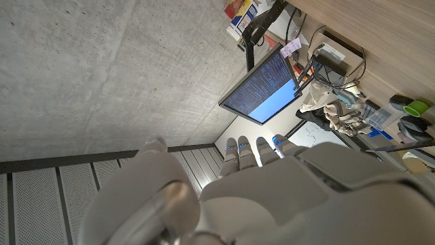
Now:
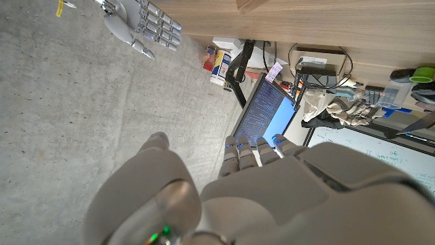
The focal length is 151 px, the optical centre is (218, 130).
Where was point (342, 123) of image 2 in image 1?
[331, 126]
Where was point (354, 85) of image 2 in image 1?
[357, 94]
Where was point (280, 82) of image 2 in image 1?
[295, 63]
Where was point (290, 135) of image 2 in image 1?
[280, 119]
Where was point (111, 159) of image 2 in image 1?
[104, 71]
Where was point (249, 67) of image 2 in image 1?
[270, 31]
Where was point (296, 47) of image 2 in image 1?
[324, 30]
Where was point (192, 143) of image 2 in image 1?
[189, 89]
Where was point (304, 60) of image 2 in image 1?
[324, 47]
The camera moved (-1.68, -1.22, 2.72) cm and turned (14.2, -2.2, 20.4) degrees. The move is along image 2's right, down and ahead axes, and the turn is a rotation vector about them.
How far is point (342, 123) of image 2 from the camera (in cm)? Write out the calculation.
In image 1: (331, 126)
Lens distortion: small
With the camera's turn undone = (331, 126) rotated by (-14.2, 2.2, -20.4) degrees = (337, 122)
Parallax in x = 337 - 342 = -5 px, too small to triangulate
Depth by eye ≈ 114.4 cm
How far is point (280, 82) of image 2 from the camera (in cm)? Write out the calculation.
In image 1: (295, 63)
Lens distortion: small, but non-square pixels can throw off triangulation
Depth by eye ≈ 132.9 cm
